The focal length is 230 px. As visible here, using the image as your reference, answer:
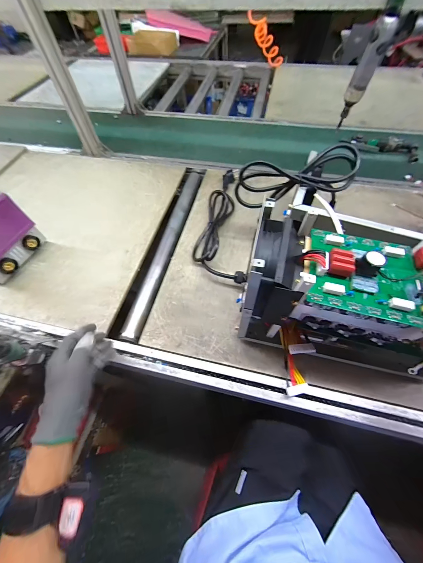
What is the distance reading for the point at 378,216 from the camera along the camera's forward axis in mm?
600

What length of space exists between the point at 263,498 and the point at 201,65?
6.307 feet

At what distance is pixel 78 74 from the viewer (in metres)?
1.289

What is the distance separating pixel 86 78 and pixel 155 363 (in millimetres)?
1626

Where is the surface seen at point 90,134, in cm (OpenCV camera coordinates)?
(-40.6, -49.4, 77.0)

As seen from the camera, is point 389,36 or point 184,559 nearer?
point 184,559

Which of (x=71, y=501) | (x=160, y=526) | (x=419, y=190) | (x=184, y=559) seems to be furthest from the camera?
(x=160, y=526)

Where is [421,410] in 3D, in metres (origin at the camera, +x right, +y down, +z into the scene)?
(0.357, 0.220, 0.390)

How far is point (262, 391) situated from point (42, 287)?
1.764ft

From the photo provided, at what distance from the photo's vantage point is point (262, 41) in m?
1.097

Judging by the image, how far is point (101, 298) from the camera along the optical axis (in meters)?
0.523

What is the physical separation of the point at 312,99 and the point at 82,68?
1324 millimetres

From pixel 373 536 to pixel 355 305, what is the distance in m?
0.424

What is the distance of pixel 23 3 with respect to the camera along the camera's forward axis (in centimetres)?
52.4

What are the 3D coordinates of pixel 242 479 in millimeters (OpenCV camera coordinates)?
(56, 361, 416)

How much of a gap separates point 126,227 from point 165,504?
1.061m

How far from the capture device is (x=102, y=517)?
2.918 ft

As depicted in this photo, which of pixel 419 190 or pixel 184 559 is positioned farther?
pixel 419 190

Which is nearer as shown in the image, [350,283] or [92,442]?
[350,283]

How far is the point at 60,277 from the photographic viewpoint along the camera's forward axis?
21.87 inches

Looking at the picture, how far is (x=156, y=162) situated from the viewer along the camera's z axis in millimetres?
806

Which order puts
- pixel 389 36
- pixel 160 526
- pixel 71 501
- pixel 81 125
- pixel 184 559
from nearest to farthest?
pixel 71 501 < pixel 184 559 < pixel 389 36 < pixel 81 125 < pixel 160 526

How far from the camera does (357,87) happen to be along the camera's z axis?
0.530 meters
